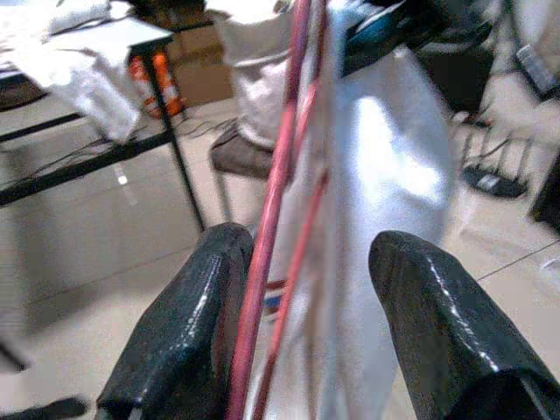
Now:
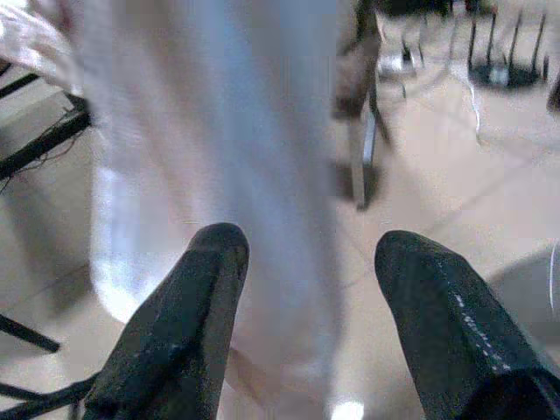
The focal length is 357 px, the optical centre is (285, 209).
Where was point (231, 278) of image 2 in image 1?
on the gripper
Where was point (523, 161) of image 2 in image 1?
[501, 264]
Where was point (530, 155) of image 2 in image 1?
[507, 259]
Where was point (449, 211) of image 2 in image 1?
hidden
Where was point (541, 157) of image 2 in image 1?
[517, 264]
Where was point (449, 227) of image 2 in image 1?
hidden
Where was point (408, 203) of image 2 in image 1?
hidden
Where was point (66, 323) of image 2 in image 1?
[40, 343]
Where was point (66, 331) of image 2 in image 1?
[38, 351]
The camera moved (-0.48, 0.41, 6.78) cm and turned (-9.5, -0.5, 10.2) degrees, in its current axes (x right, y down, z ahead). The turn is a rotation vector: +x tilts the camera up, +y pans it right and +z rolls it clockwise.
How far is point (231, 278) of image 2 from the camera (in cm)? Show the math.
In image 1: it moves with the camera, so can't triangulate
Depth: about 8.2 cm
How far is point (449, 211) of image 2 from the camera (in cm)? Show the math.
In image 1: hidden, so can't triangulate
Depth: about 90.3 cm
